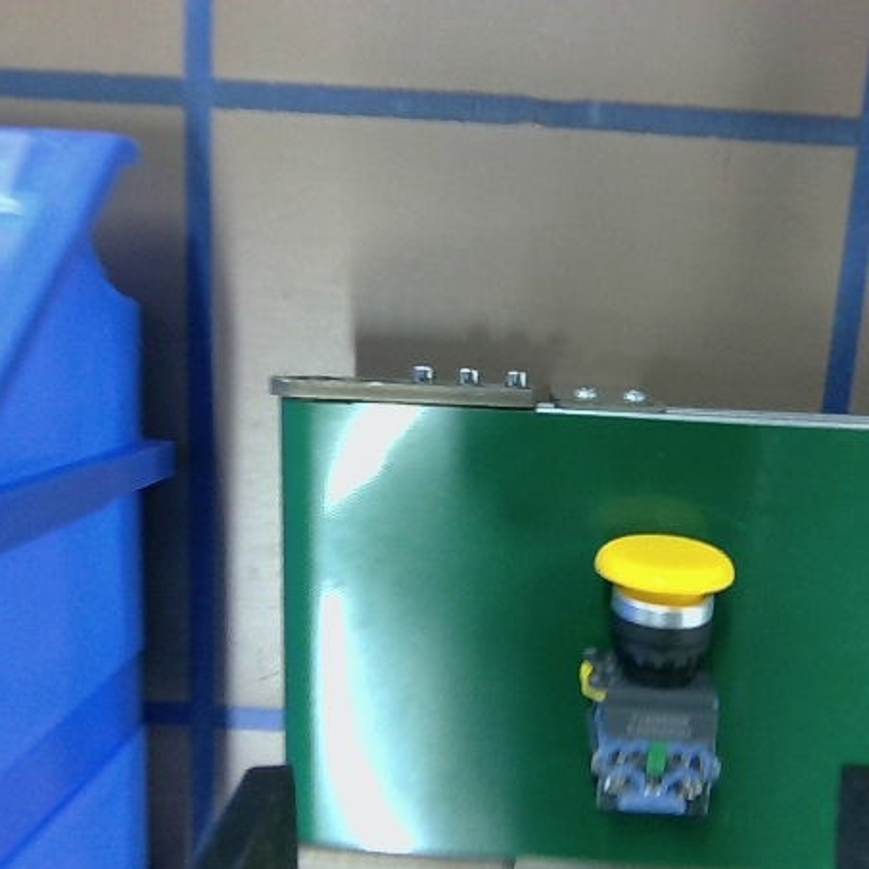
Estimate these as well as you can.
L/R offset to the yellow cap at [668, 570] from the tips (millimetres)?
Right by 35 millimetres.
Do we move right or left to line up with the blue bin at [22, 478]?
Left.
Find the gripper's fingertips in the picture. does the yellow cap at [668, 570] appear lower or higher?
Higher.
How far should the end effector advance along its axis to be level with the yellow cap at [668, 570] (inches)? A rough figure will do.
4 inches.
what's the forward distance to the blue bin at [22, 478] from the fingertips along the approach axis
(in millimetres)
93 millimetres.
